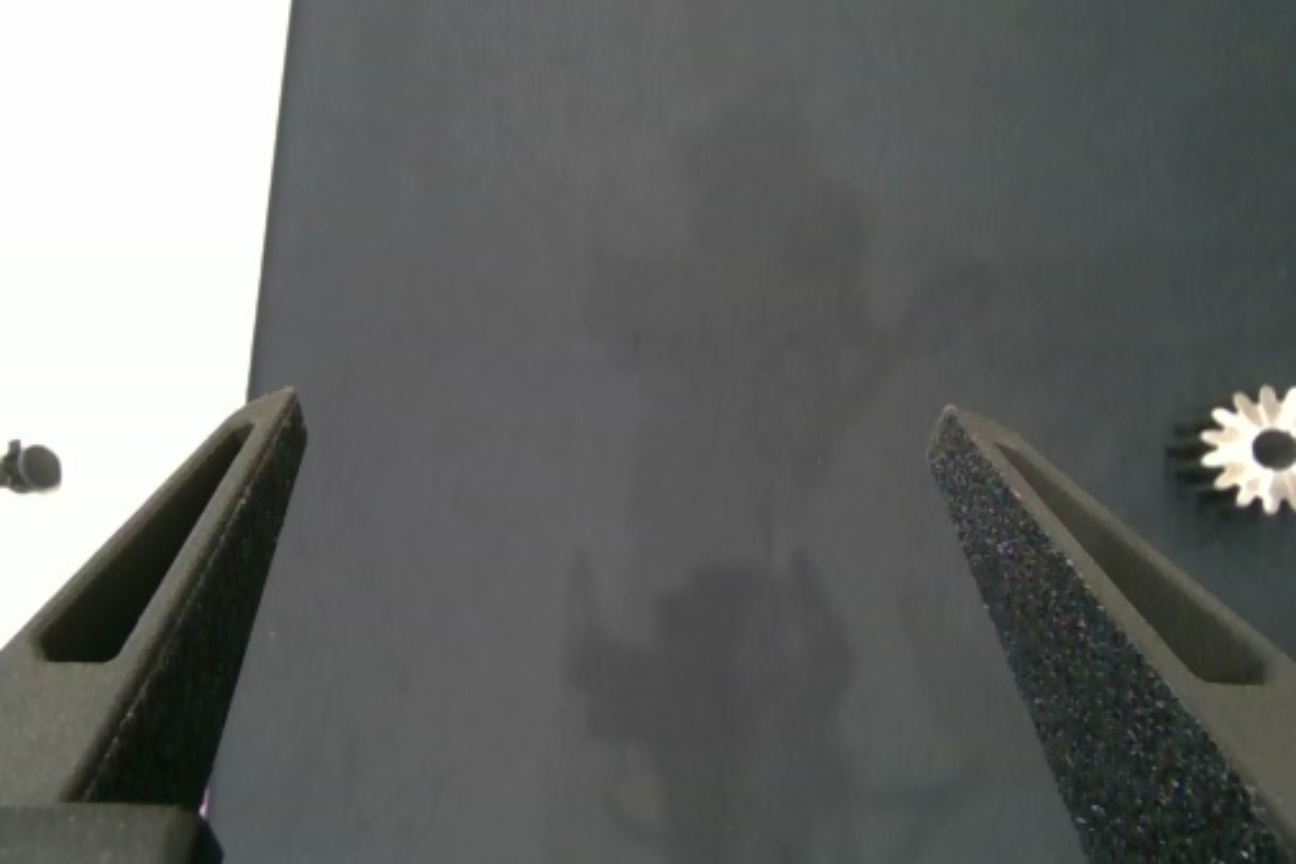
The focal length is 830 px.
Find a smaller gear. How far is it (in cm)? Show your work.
Location: (1274, 456)
Opposite edges: (1276, 394), (1276, 512)
Span in the image = 512 - 394 = 118 px
True span ≈ 4.7 cm
Distance from the camera = focal length * true span / span in the image = 830 * 4.7 / 118 = 33.1 cm
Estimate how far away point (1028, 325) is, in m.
0.38
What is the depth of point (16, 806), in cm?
6.3
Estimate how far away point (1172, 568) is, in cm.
9.1
